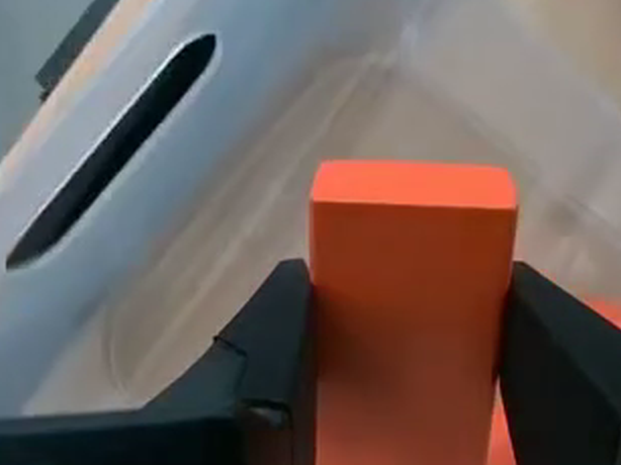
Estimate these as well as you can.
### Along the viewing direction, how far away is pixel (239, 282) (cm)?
18.3

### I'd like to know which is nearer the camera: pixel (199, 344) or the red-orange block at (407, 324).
red-orange block at (407, 324)

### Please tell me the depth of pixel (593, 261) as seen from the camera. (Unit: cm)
17.2

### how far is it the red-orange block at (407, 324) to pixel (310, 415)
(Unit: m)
0.020

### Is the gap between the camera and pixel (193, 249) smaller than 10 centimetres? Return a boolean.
false

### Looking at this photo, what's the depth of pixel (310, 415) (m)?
0.091

